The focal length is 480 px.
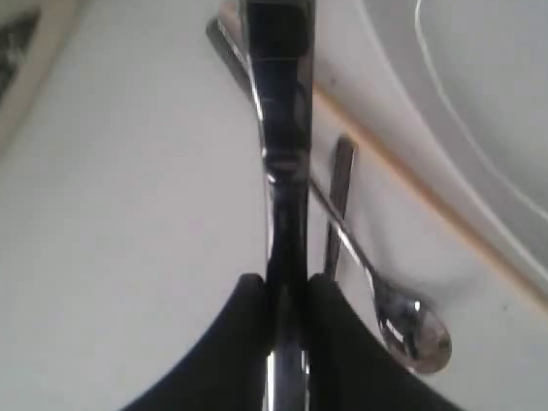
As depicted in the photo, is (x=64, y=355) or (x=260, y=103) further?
(x=64, y=355)

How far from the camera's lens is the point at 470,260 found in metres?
0.25

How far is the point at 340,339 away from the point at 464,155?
190mm

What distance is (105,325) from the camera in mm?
253

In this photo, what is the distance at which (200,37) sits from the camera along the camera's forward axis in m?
0.25

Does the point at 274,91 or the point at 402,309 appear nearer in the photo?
the point at 274,91

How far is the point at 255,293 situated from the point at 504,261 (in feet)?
0.62

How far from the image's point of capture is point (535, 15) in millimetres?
242

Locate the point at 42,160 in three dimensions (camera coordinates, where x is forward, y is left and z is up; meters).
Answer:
(0.252, 0.121, 0.024)

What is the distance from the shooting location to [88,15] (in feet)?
0.82

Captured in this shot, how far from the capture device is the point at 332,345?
0.08 metres

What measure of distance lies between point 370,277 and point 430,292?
0.103ft

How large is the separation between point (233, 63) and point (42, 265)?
5.69 inches

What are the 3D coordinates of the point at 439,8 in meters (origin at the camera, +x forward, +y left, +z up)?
(0.243, -0.086, 0.102)

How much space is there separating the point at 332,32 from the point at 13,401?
0.25 m

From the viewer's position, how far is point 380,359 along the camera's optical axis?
80 millimetres

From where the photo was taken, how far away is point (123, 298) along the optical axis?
0.828 feet

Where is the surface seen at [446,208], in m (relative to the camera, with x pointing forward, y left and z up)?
(0.248, -0.090, -0.002)

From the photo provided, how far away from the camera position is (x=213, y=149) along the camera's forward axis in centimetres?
25.1

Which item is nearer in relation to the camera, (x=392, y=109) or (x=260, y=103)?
(x=260, y=103)

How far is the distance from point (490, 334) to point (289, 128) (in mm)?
202
